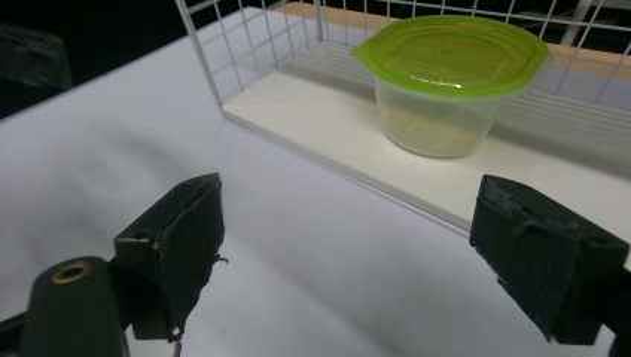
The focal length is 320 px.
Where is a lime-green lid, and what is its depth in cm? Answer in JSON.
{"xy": [456, 55], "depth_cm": 20.5}
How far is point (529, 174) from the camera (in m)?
0.204
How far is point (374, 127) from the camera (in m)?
0.254
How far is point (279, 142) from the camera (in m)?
0.269
